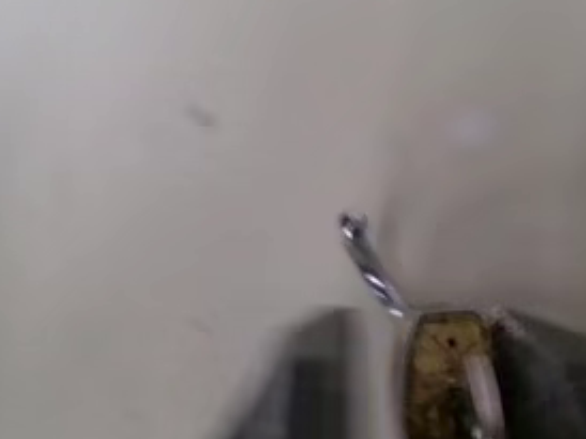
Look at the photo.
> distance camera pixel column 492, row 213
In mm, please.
~112 mm.
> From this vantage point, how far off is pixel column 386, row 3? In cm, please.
~13.8 cm.
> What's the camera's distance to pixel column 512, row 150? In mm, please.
~113 mm.
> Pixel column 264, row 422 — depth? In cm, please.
~7.3 cm.
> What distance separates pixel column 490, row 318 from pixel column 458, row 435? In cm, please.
~1.8 cm.
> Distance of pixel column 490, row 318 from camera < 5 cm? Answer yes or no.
No.
